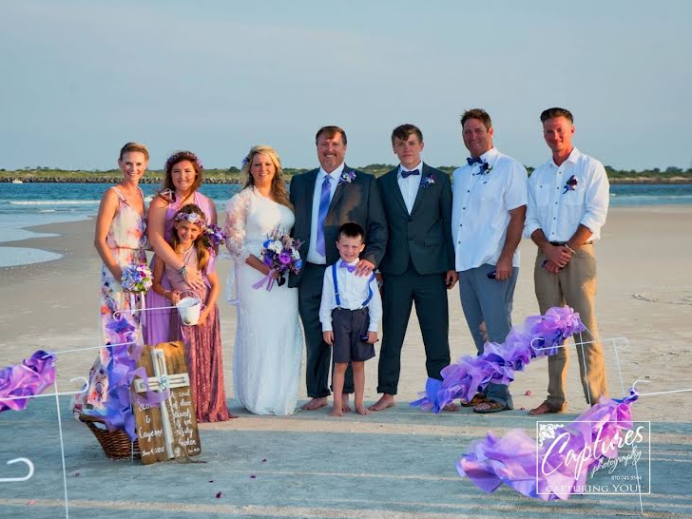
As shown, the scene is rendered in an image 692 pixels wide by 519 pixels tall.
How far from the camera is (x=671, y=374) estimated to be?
305 inches

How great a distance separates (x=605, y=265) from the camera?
1635 cm

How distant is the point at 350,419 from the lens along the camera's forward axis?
6.76 m

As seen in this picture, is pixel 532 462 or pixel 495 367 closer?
pixel 532 462

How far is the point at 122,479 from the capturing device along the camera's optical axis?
17.4 feet

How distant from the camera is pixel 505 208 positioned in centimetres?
714

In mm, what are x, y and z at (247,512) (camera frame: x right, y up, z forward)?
(-489, -1260, 4685)

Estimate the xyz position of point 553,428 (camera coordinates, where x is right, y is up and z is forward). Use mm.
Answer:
(1024, -832, 4668)

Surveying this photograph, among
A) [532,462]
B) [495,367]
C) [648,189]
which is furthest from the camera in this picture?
[648,189]

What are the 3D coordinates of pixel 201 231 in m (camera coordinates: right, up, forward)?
(-1.05, 0.21, 6.91)

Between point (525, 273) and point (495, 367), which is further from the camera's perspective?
point (525, 273)

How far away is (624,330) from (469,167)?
12.0 feet

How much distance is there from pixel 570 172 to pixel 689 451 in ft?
7.23

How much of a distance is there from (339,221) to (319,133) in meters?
0.70

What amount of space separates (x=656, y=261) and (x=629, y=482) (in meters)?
12.4

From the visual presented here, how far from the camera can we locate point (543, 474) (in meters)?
4.68

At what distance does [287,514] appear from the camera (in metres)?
4.66

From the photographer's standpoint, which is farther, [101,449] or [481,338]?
[481,338]

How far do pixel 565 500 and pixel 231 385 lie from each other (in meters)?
3.92

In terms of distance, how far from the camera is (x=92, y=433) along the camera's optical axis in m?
6.29

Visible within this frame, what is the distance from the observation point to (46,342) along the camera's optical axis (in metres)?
9.44

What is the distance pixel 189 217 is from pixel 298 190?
0.93m

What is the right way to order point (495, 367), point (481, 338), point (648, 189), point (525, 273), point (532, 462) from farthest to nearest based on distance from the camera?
point (648, 189) → point (525, 273) → point (481, 338) → point (495, 367) → point (532, 462)
